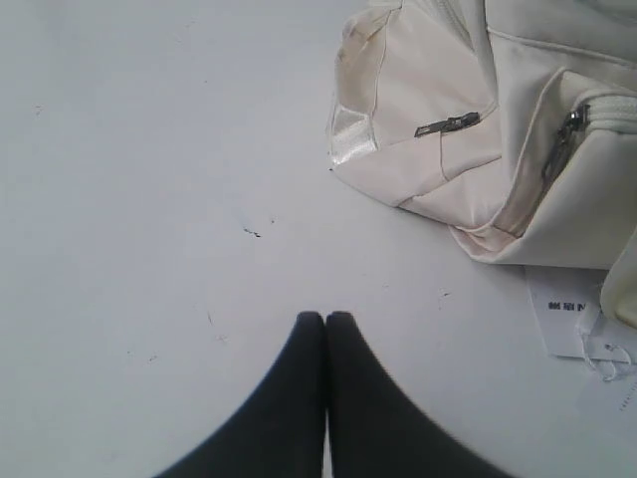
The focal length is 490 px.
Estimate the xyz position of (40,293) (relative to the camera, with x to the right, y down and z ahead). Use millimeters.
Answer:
(-164, 45, 294)

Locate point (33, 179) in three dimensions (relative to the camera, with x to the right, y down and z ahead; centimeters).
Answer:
(-21.3, -2.8, 37.3)

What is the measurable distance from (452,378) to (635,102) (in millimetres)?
150

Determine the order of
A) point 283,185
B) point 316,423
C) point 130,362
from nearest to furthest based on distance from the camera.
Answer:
1. point 316,423
2. point 130,362
3. point 283,185

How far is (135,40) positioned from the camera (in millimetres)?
549

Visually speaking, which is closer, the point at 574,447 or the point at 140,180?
the point at 574,447

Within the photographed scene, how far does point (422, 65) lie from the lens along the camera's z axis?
0.377 m

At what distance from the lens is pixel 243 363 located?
0.258m

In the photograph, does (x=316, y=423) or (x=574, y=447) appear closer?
(x=316, y=423)

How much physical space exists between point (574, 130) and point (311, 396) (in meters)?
0.176

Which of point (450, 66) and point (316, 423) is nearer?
point (316, 423)

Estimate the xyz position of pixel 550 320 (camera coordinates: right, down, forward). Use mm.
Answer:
(131, 58, 277)

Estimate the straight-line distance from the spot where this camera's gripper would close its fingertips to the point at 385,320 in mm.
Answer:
164

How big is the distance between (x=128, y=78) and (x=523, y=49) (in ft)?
1.294

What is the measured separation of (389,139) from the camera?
0.342m

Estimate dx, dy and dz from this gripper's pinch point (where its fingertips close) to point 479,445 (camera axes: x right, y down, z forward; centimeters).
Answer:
(7.3, 7.3, 10.7)

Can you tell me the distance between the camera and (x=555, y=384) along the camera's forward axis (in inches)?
9.79

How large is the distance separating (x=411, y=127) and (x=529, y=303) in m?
0.135

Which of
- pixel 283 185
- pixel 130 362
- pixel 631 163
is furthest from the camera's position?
pixel 283 185

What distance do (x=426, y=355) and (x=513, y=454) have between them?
0.193 feet

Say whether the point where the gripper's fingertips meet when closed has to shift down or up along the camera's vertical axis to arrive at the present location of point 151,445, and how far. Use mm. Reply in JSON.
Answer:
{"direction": "down", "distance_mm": 74}

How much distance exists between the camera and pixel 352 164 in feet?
1.154

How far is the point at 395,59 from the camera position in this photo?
412 mm

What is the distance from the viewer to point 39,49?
0.534 m

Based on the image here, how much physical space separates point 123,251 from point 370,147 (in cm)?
18.1

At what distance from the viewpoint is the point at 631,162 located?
0.634ft

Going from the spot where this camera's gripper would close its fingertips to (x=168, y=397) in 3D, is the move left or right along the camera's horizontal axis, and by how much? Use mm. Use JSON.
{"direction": "left", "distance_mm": 75}
